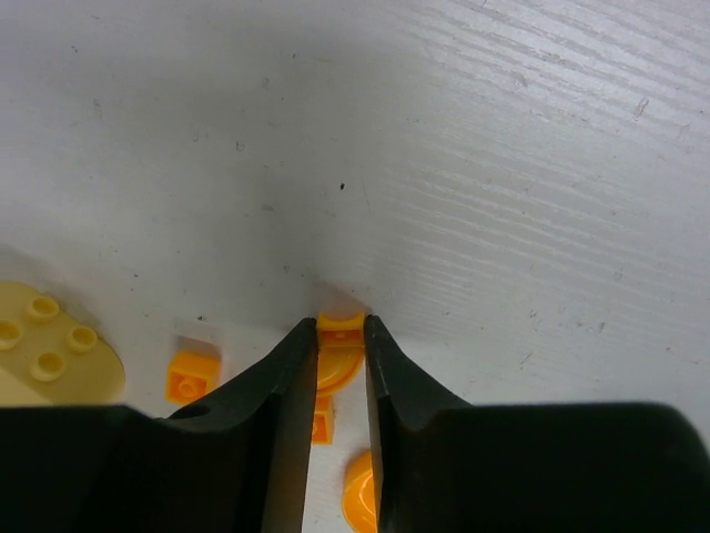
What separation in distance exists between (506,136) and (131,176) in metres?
0.113

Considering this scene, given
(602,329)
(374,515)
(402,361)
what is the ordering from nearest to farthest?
(402,361), (602,329), (374,515)

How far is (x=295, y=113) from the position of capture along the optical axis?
12.5 centimetres

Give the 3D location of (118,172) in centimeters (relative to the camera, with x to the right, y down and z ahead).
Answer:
(-7.4, -3.0, 13.6)

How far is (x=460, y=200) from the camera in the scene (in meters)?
0.131

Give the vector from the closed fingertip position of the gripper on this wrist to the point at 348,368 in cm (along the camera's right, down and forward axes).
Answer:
(0.2, 1.6, 0.6)

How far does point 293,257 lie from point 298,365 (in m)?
0.046

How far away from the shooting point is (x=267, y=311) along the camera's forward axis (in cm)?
15.1

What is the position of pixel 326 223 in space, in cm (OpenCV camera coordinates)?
(-0.9, -1.4, 13.7)

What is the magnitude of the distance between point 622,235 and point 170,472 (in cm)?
13.6

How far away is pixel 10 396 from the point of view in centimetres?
13.4

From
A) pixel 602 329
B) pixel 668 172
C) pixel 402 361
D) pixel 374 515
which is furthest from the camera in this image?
pixel 374 515

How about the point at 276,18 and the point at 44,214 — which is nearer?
the point at 276,18

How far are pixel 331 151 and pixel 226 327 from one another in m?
0.072

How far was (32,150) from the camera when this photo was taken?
0.135m

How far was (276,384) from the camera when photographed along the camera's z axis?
0.090 meters

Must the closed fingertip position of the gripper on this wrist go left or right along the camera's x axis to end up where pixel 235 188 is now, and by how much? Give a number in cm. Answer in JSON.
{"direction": "left", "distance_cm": 3.2}

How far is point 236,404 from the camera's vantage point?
0.077 meters

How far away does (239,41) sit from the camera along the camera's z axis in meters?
0.118

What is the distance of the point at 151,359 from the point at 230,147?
0.087 metres

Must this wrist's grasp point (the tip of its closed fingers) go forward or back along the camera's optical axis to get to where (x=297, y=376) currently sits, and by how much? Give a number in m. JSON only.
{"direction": "back", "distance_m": 0.043}

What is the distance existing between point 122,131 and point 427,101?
0.297 ft

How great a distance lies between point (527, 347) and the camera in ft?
0.491

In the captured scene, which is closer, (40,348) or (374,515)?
(40,348)

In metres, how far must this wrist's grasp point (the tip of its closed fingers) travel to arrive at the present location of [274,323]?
0.024

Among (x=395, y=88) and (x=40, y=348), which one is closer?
(x=395, y=88)

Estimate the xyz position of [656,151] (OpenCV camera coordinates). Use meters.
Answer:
(0.084, -0.033, 0.122)
